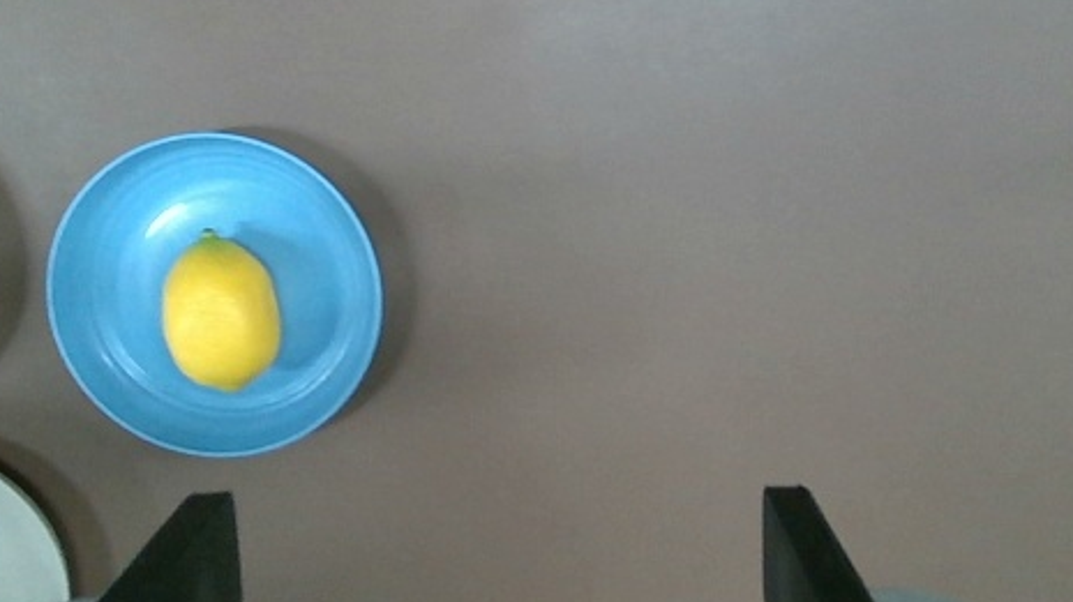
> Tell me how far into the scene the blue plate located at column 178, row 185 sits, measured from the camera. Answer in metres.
0.531 metres
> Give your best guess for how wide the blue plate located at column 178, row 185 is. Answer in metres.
0.196 metres
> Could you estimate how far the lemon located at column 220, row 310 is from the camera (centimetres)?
48.6 centimetres
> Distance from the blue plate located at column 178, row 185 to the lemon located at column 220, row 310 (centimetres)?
9.1 centimetres
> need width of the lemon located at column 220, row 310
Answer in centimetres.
7.6 centimetres
